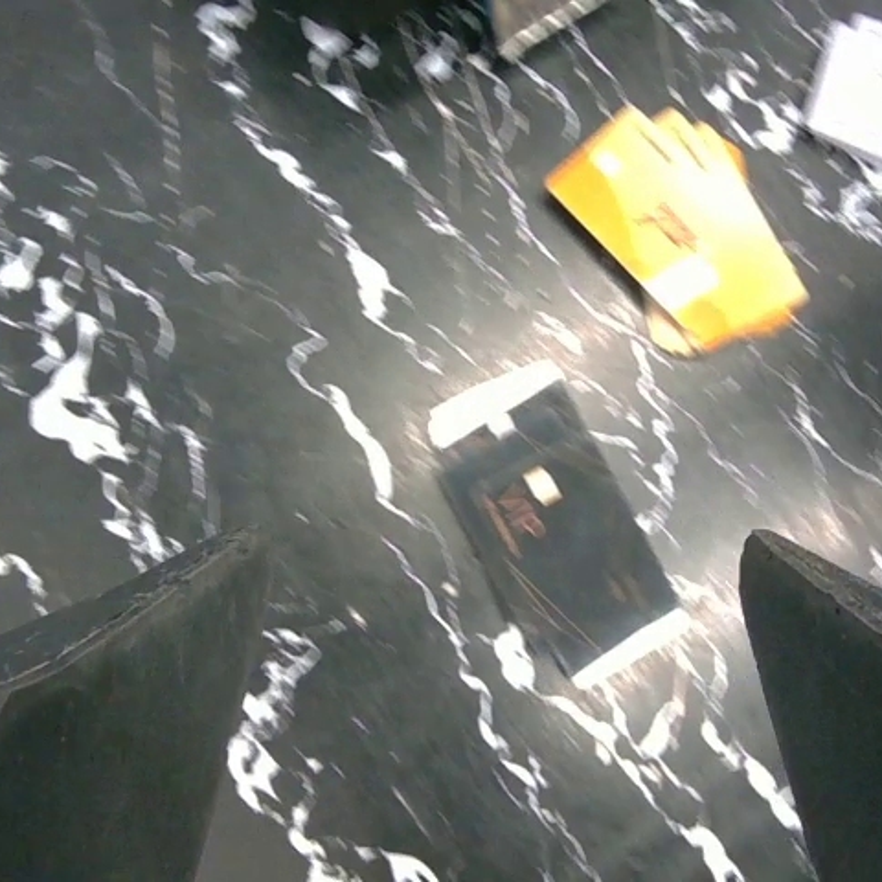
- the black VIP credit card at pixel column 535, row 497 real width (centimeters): 6.3
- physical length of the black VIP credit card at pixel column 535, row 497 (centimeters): 11.1
